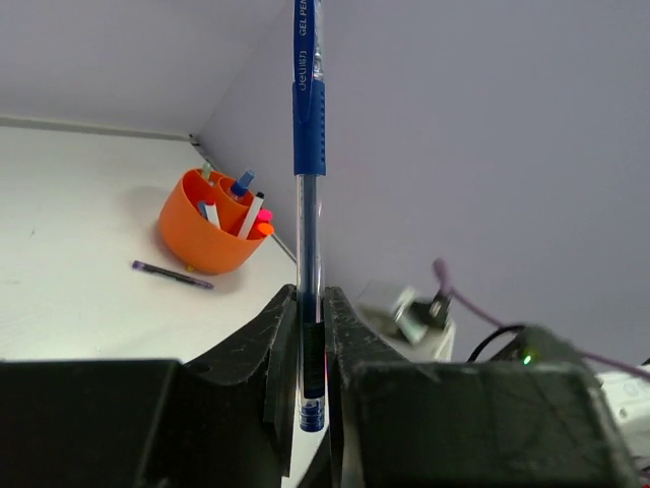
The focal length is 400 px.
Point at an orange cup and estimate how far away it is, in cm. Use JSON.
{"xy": [204, 246], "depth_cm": 53.7}
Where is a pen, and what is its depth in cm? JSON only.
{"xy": [308, 68], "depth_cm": 11.7}
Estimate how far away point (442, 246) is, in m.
0.730
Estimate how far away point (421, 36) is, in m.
0.682
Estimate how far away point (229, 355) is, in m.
0.082
